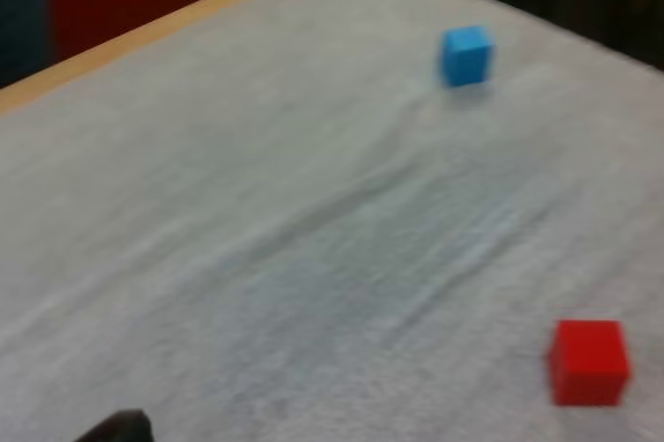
I'd like the distance from the camera to the red cube located at [587, 361]. (Unit: cm) Answer: 41.0 cm
Does the width of the blue cube located at [467, 56] exceed 10 cm? Answer yes or no. Answer: no
Looking at the picture, what's the actual width of the red cube located at [587, 361] in cm? Answer: 4.9 cm
